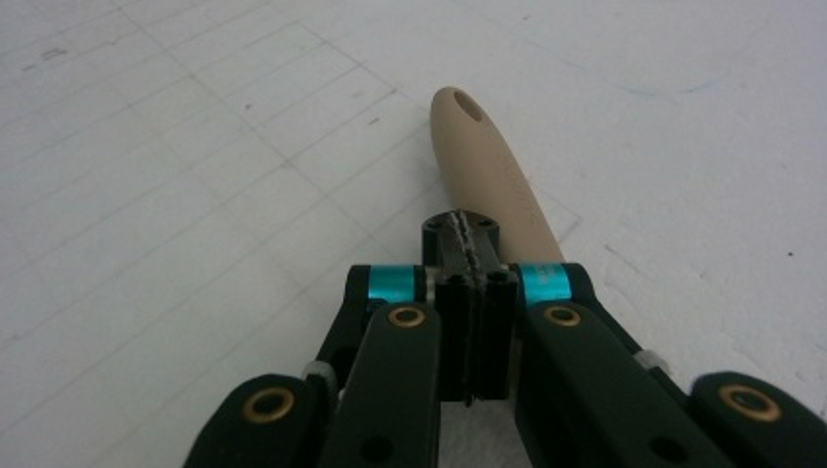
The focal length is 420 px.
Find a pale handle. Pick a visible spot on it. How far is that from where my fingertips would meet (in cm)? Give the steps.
Where the fingertips would meet: pixel (446, 266), depth ≈ 11.2 cm
Pale handle: pixel (486, 184), depth ≈ 10.0 cm
Forward = object depth − fingertip depth = 10.0 − 11.2 = -1.2 cm
Right of the fingertips ≈ 0.8 cm
Down from the fingertips ≈ -2.0 cm
Straight-line distance = √(forward² + right² + down²) = √((-1.2)² + 0.8² + (-2.0)²) = 2.5 cm
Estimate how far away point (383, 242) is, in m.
0.119
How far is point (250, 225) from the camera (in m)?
0.121
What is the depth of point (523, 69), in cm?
16.0
